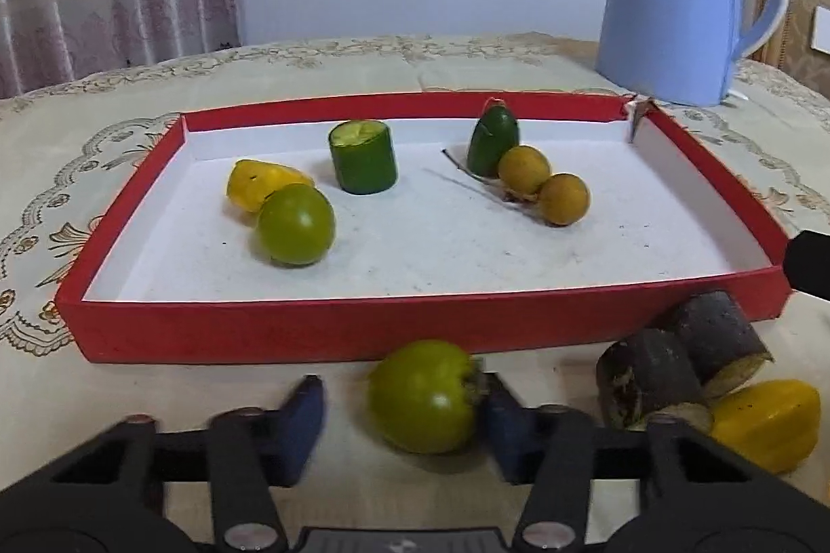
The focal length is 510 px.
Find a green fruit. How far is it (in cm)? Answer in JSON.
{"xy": [423, 396], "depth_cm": 13.2}
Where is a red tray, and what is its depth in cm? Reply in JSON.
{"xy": [216, 341], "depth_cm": 17.0}
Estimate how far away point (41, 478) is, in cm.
6.4
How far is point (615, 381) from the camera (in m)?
0.147
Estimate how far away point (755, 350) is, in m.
0.142
